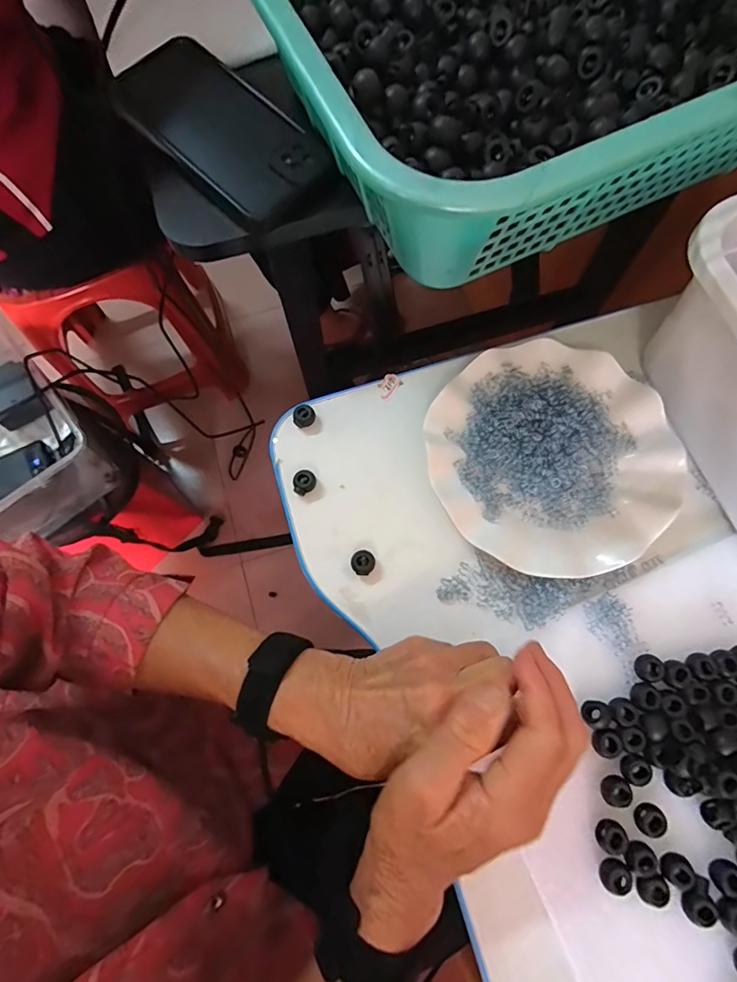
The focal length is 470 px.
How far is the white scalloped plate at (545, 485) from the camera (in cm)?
36.0
